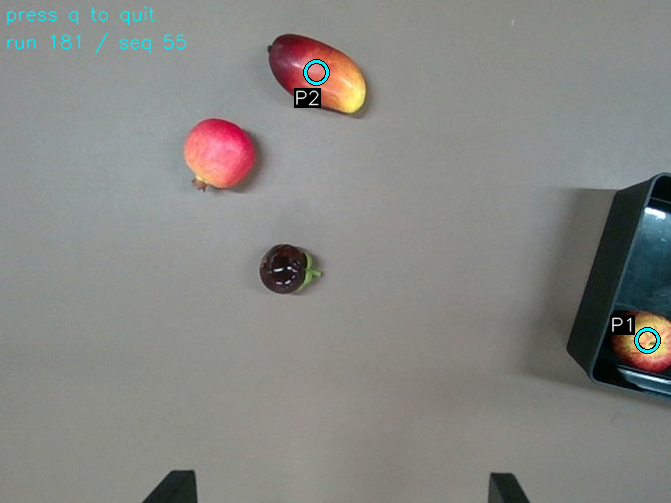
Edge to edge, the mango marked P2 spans 65 millimeters.
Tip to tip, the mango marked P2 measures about 122 millimeters.
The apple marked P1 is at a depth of 591 millimeters.
